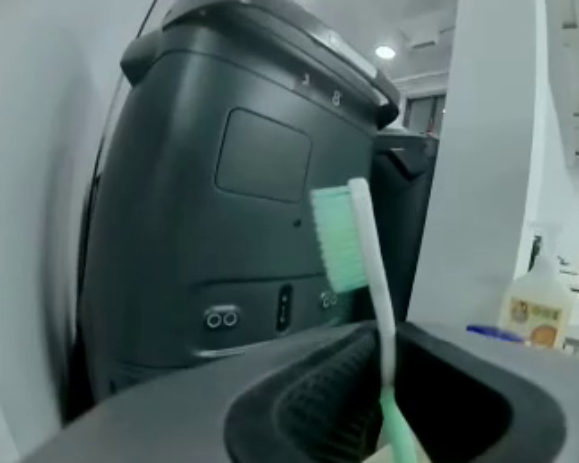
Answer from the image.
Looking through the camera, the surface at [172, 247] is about 41.0 centimeters away.
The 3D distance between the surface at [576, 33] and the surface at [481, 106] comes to 228.8 centimeters.
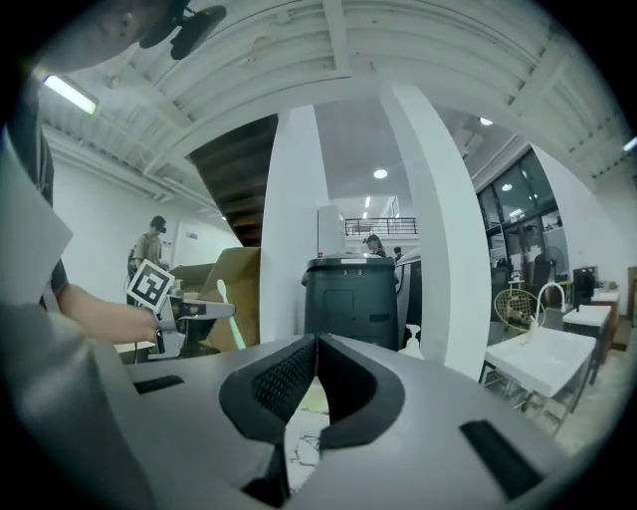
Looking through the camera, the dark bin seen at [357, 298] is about 78.1 centimeters away.
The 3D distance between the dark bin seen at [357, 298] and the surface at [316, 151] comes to 226.9 centimeters.
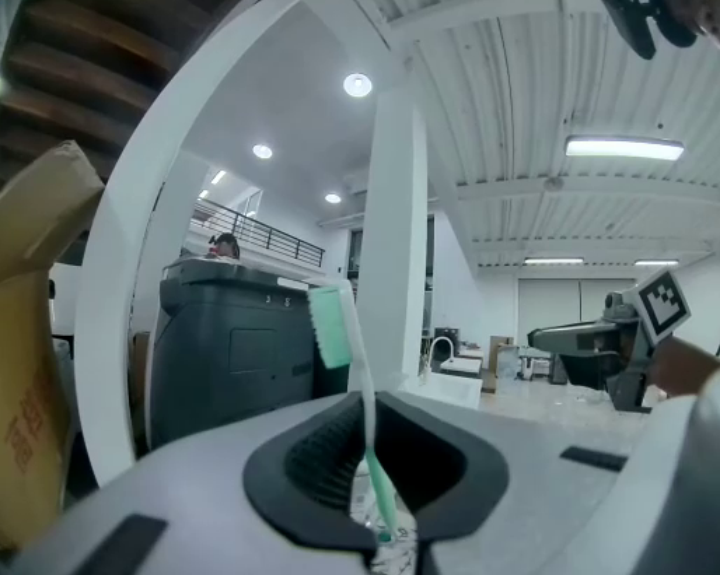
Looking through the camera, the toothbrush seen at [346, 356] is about 9.8 centimeters away.
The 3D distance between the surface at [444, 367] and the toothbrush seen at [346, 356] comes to 241.6 centimeters.
